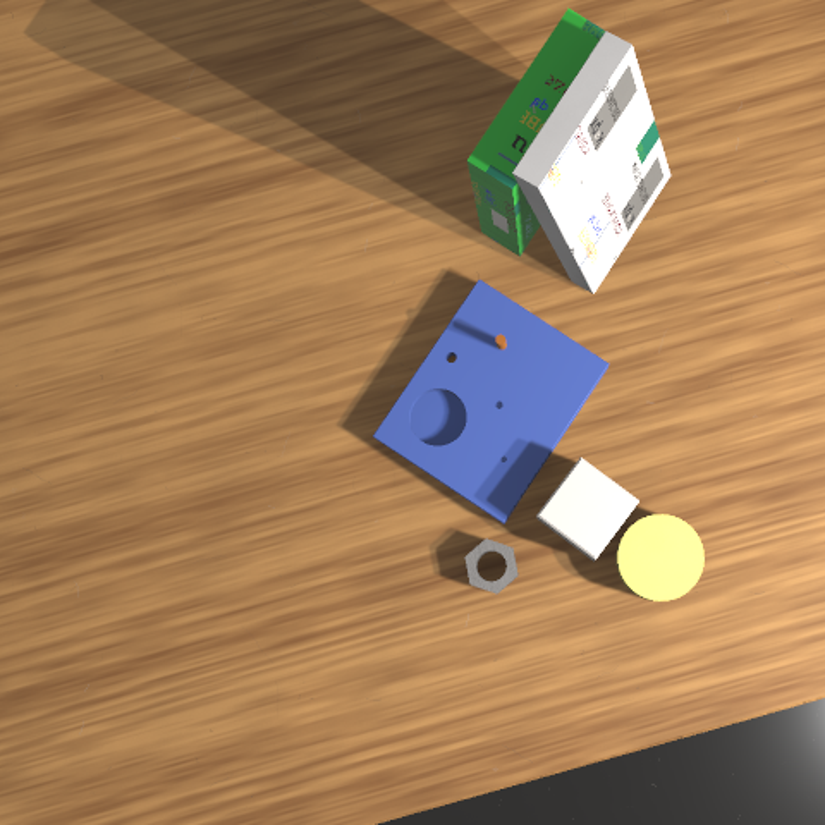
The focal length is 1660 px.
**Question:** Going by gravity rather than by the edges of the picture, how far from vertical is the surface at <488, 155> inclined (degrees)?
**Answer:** 90°.

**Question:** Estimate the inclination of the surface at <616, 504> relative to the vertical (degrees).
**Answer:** 90°.

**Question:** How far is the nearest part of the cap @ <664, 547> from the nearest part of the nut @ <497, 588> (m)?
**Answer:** 0.07 metres.

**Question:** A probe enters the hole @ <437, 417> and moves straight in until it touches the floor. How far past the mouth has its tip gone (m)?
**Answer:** 0.01 metres.

